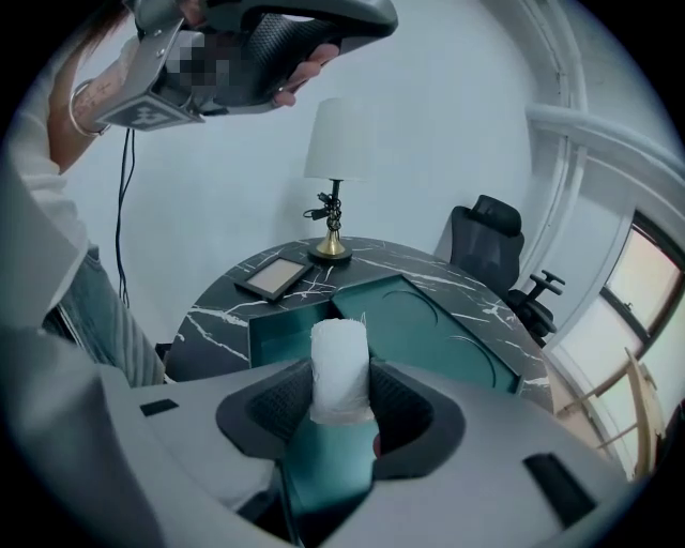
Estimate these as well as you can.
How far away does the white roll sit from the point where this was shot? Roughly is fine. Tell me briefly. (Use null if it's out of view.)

It's 10 cm away.

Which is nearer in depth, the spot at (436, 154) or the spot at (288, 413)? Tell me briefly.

The spot at (288, 413), I think.

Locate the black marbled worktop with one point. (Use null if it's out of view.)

(214, 310)

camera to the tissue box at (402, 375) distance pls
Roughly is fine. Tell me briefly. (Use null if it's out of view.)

null

